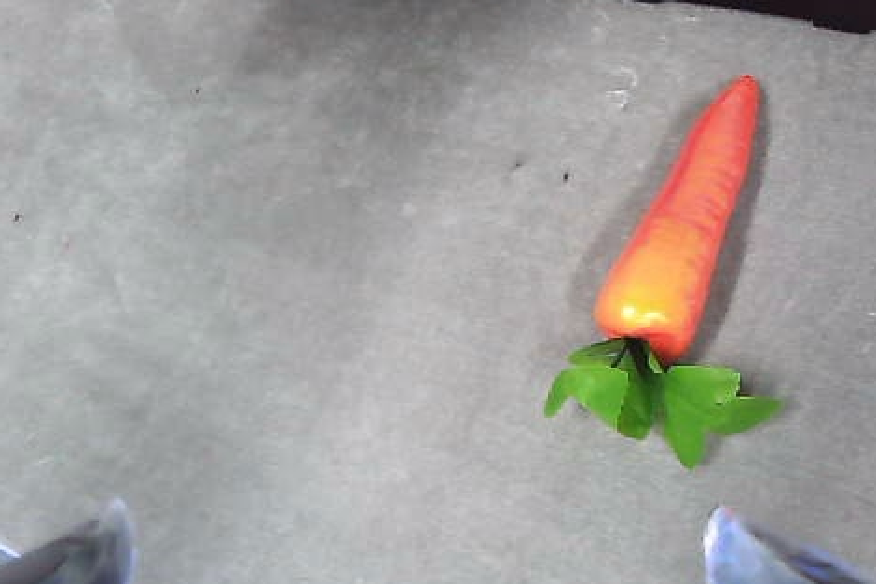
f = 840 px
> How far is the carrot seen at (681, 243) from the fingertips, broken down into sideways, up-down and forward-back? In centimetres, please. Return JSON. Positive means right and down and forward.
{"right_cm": 9.9, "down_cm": -0.1, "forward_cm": 20.5}
